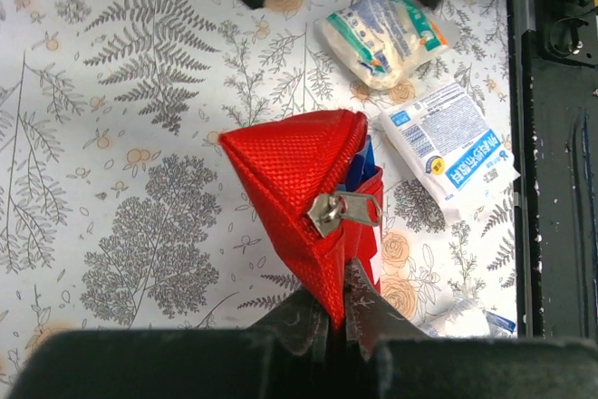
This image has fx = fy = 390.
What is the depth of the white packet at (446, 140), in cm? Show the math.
Physical size ≈ 10.4 cm
Edge pixels: (417, 98), (486, 197)
Size in pixels = √((486 − 417)² + (197 − 98)²) = 121 px
Depth = focal length × physical size / size in pixels = 390 × 10.4 / 121 = 33.5 cm
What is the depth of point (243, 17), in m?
0.338
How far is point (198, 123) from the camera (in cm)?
30.9
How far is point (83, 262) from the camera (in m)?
0.269
